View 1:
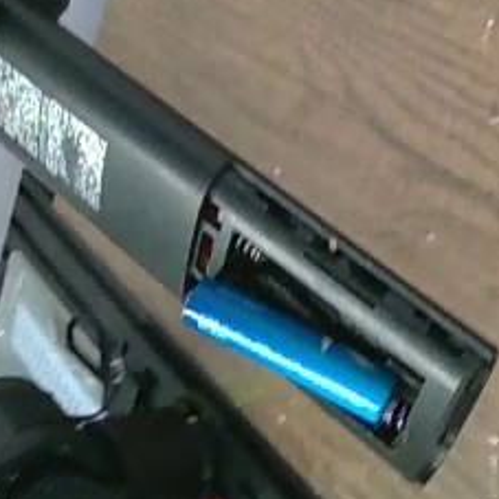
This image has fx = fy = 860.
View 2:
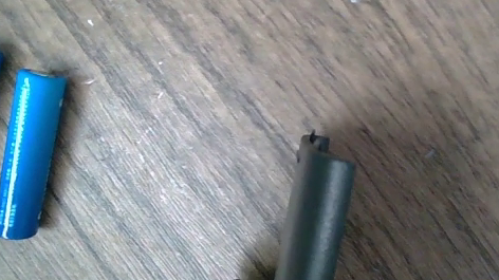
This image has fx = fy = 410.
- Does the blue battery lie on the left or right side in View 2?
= left
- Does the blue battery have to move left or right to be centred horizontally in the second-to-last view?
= left
